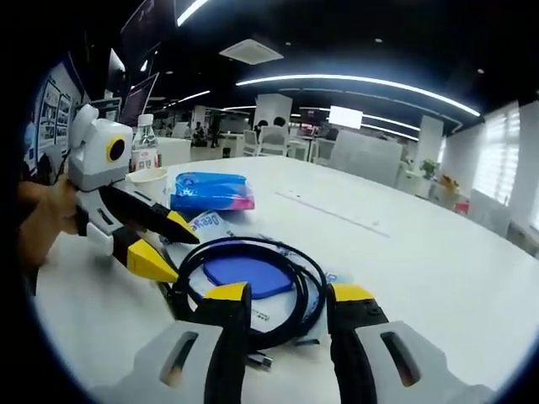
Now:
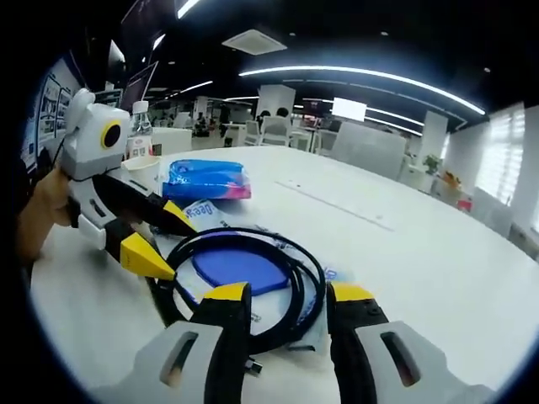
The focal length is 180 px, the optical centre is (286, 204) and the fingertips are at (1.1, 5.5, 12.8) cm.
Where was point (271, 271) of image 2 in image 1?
[277, 276]
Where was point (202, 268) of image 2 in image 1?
[212, 275]
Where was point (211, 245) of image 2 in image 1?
[219, 253]
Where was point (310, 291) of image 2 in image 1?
[313, 293]
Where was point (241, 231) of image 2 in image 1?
[246, 239]
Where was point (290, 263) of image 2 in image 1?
[294, 268]
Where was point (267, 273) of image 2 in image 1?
[273, 277]
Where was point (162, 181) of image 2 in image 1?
[170, 193]
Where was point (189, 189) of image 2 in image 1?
[196, 201]
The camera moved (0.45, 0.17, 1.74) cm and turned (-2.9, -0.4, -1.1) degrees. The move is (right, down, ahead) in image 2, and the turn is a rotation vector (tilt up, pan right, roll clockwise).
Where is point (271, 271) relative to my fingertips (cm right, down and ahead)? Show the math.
In image 1: (277, 276)
Lens distortion: small
With the camera's turn undone = (277, 276) rotated by (2.9, 0.4, 1.1) degrees = (277, 265)
Disparity in x = 277 - 271 = 6 px, too small to triangulate
Depth by eye ≈ 16.2 cm
Right of the camera ≈ -1.4 cm
Down from the camera ≈ 6.3 cm
From the fingertips = (right, down, depth) - fingertips = (-1.4, 6.3, 16.2) - (1.1, 5.5, 12.8) = (-2.5, 0.8, 3.4) cm
Between the fingers? no
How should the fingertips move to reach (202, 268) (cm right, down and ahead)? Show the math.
In image 1: (212, 275)
Lens distortion: too large to triangulate
Depth by eye ≈ 14.4 cm
Right of the camera ≈ -7.7 cm
Down from the camera ≈ 5.9 cm
From the fingertips = (right, down, depth) - fingertips = (-7.7, 5.9, 14.4) - (1.1, 5.5, 12.8) = (-8.8, 0.4, 1.6) cm
Between the fingers? no
